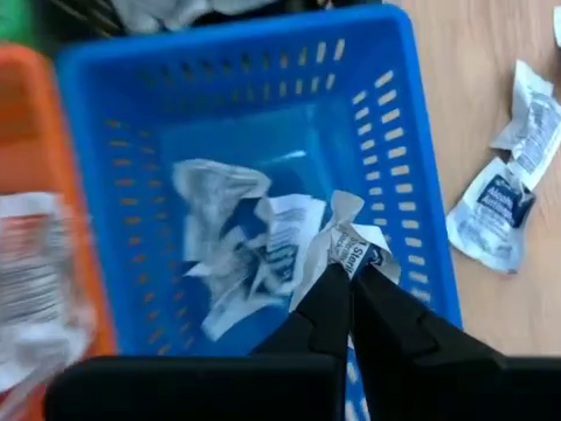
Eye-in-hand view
What does the white packet seen at (485,221) measure across (cm)? Use a full sentence.
Side to side, the width of the white packet seen at (485,221) is about 3.8 centimeters.
the depth at the small blue slotted plastic bin (cm)? Use a full sentence.
The small blue slotted plastic bin has a depth from the camera of 16.7 centimeters.
So how far away from us is the white packet seen at (485,221) in this picture (cm)? Use a full sentence.
The white packet seen at (485,221) appears at a camera distance of 18.7 centimeters.
What is the Euclidean distance between the white packet seen at (485,221) and the small blue slotted plastic bin seen at (282,95) (cm)? Use a full sentence.
The distance of the white packet seen at (485,221) from the small blue slotted plastic bin seen at (282,95) is about 11.6 centimeters.
